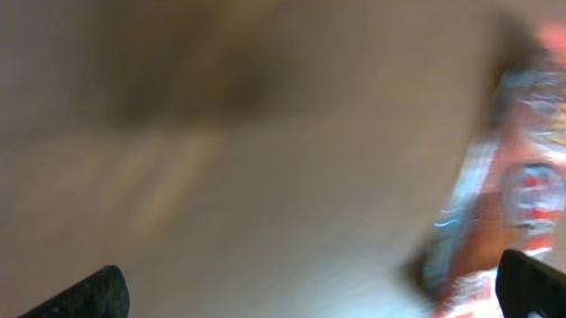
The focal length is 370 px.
Where along the depth axis is point [84, 24], counting from the camera? Give it in cm. Round it.
Answer:
20 centimeters
Are the camera and point [549, 106] more than 10 centimeters apart?
Answer:
yes
Along the viewing direction, how far away is point [334, 208]? Give it in cm. Round it.
Answer:
21 centimeters
Find the depth of point [88, 125]. Give it in cm. Round it.
Answer:
20 centimeters
Estimate the distance between the camera and point [301, 170]. Give it in cm. Round it.
Answer:
21 centimeters
what is distance of point [213, 102] to the camera
Give it in cm. Round it.
Answer:
21 centimeters
